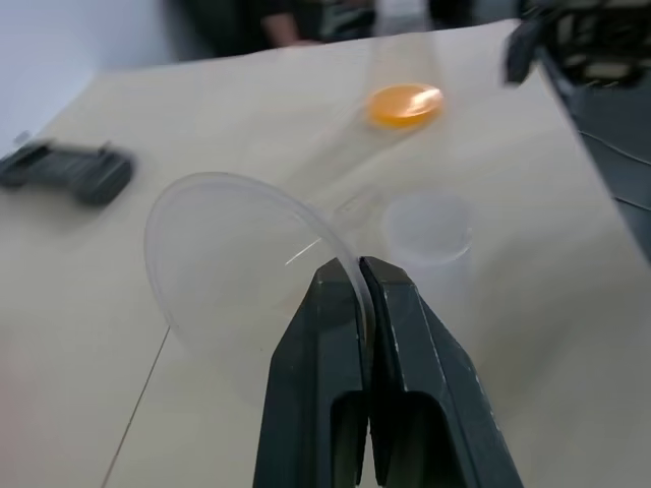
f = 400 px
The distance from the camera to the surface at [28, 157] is 56.2 cm.
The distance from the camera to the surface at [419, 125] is 51.1 cm.
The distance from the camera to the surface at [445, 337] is 6.6 cm.
